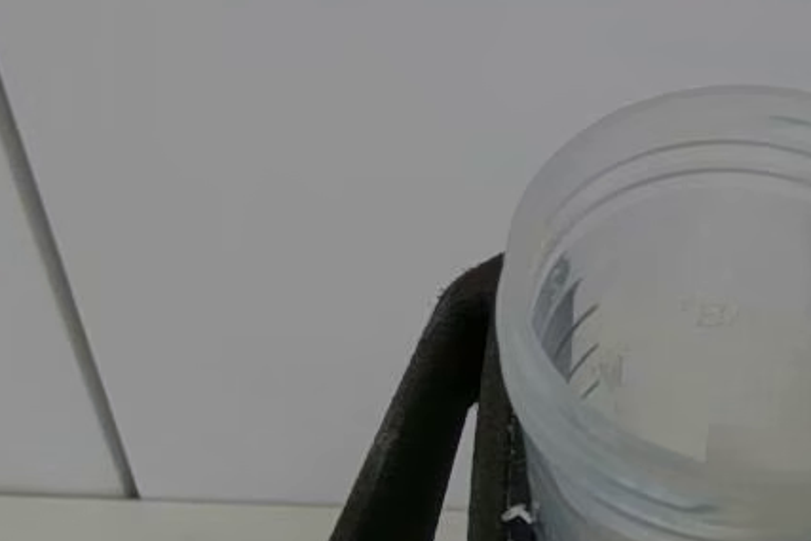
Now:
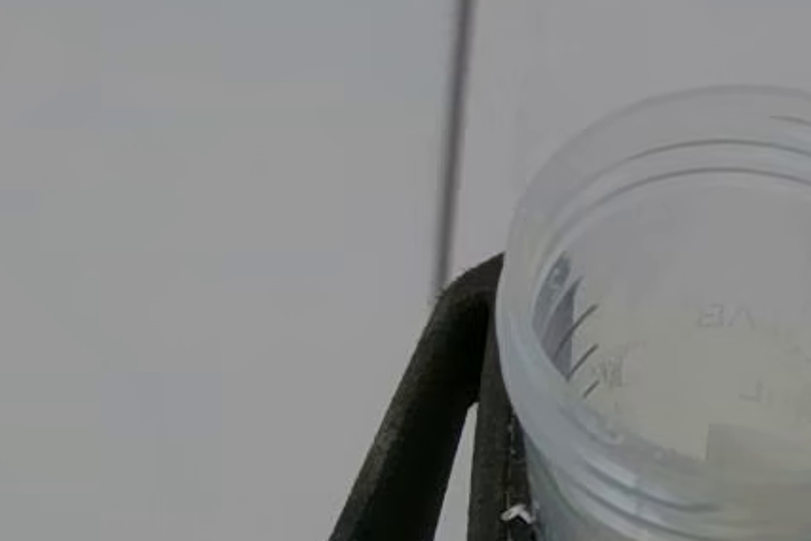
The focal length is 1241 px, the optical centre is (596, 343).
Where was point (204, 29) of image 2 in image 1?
out of view
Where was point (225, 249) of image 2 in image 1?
out of view
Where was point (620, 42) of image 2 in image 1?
out of view
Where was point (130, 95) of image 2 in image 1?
out of view
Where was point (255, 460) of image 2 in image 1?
out of view
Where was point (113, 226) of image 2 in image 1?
out of view
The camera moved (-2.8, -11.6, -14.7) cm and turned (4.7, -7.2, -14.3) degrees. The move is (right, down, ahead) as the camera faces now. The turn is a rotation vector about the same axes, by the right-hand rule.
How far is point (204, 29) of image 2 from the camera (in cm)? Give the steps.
Same point in image 1: out of view, so can't triangulate
Depth by eye ≈ 33.3 cm
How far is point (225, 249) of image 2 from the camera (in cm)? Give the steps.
Same point in image 1: out of view, so can't triangulate
Depth by eye ≈ 38.1 cm
